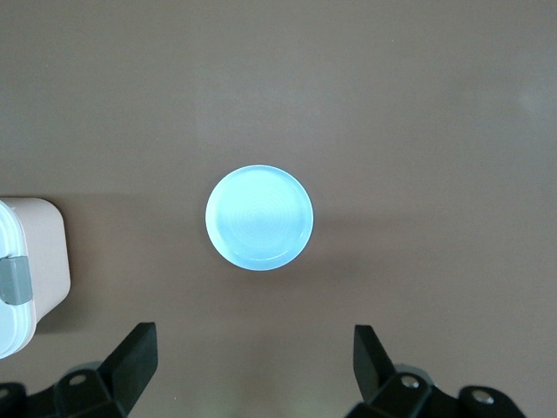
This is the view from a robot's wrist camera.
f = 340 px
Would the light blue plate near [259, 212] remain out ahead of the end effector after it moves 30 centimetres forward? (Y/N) Y
